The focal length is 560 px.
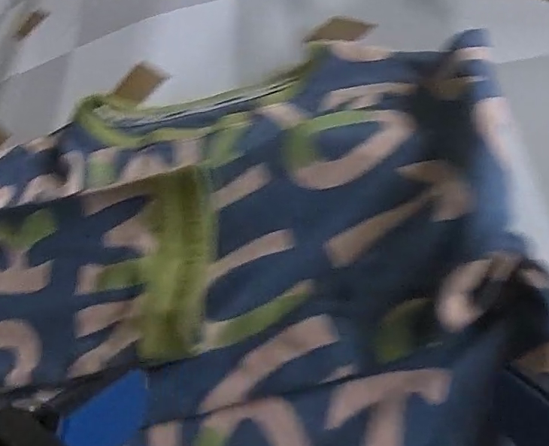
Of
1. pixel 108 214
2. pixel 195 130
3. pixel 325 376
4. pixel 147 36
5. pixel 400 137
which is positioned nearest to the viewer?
pixel 325 376

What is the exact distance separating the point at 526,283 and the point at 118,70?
1.280 feet

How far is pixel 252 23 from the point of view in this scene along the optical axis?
0.462 m

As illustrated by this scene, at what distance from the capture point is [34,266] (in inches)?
13.01

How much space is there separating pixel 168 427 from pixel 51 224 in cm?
15.7

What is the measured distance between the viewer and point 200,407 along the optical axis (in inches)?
10.16

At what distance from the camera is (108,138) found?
408mm

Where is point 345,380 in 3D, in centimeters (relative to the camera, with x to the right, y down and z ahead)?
(3.2, 7.1, 24.5)

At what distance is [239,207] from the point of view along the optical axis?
1.000 ft

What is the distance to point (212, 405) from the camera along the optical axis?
25.7 cm

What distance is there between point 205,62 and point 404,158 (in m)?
0.230

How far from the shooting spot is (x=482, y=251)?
0.747ft

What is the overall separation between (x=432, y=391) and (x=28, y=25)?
0.605m

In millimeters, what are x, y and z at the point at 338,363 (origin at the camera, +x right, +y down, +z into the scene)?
(29, 63, 246)

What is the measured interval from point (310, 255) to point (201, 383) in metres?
0.082

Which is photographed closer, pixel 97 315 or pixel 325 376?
pixel 325 376

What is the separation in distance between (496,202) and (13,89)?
491 millimetres

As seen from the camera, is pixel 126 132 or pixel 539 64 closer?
pixel 539 64

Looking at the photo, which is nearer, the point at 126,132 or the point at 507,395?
the point at 507,395

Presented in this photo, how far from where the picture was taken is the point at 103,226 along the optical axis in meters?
0.327

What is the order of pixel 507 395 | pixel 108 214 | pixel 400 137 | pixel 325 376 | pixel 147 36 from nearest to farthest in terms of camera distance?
pixel 507 395
pixel 325 376
pixel 400 137
pixel 108 214
pixel 147 36

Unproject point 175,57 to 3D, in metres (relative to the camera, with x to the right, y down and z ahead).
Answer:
(-0.086, -0.142, 0.463)

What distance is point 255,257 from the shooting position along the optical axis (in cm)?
28.4
